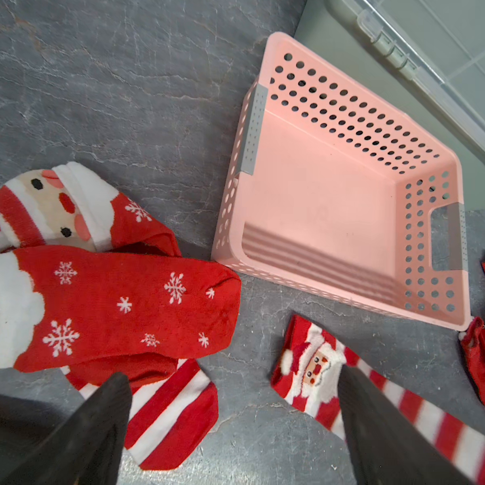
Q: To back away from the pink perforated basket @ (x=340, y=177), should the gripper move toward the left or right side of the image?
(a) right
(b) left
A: (b)
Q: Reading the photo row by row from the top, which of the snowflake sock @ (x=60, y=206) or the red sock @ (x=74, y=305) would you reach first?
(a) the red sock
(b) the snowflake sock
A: (b)
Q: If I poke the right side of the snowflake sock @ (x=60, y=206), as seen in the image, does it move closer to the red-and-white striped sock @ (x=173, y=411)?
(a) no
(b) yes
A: (a)
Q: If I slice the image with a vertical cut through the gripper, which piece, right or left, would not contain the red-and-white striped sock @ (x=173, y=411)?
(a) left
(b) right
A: (b)
